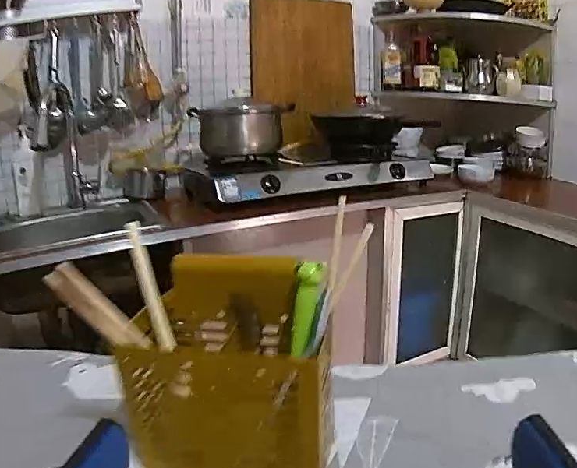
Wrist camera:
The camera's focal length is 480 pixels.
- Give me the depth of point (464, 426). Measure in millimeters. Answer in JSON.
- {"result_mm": 387}
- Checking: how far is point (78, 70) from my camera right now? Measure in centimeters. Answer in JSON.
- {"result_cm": 137.1}
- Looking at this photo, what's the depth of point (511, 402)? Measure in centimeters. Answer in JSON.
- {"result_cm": 41.0}
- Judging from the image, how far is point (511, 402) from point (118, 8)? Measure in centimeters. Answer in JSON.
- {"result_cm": 149.1}
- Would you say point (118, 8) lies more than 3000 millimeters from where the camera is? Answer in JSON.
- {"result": false}
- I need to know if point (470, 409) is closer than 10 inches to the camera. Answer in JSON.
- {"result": false}
